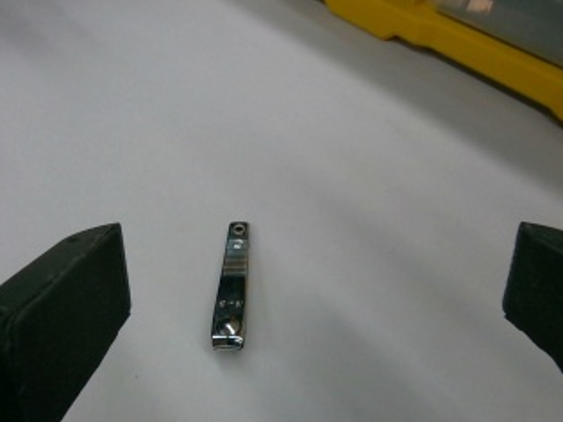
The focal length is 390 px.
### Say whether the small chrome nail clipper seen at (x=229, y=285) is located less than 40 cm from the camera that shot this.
Yes.

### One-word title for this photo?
Clipper

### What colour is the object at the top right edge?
It is mostly yellow.

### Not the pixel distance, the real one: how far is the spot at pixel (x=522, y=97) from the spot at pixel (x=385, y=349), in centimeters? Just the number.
17.4

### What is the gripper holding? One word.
Nothing

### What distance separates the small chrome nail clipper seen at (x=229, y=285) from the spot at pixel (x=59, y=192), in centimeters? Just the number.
10.4

